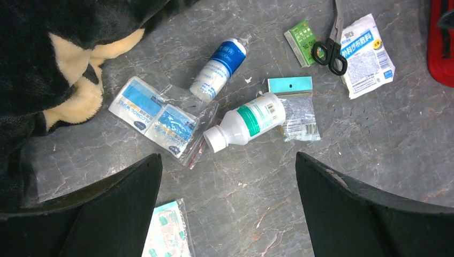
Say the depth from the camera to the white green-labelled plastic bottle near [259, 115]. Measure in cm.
About 27.4 cm.
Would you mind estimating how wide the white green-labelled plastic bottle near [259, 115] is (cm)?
About 4.1 cm.
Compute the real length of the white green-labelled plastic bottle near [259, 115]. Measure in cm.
About 10.2 cm.
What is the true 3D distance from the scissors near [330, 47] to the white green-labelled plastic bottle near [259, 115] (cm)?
About 16.0 cm.
